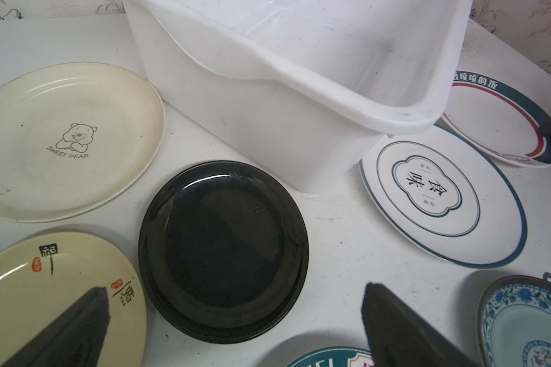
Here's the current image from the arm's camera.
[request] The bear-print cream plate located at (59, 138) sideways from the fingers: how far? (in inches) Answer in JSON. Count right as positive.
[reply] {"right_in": -7.8}
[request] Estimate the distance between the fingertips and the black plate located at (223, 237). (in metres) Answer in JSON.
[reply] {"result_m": 0.155}
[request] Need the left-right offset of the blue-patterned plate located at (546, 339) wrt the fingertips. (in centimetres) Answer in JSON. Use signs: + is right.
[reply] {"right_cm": 27.0}
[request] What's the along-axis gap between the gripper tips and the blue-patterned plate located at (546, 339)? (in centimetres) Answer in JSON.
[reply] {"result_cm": 7.0}
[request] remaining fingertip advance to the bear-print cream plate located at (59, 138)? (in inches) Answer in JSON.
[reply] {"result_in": 8.4}
